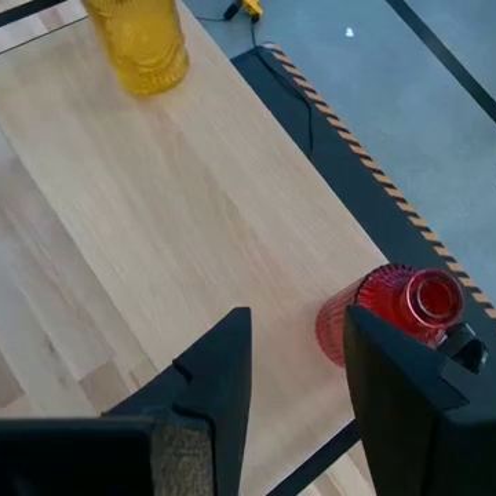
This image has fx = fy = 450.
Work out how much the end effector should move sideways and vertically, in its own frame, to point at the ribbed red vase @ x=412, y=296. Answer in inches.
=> right: 2.7 in and down: 1.8 in
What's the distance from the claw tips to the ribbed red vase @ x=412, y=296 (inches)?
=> about 5.3 in
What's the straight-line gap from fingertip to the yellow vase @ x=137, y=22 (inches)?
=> about 11.6 in
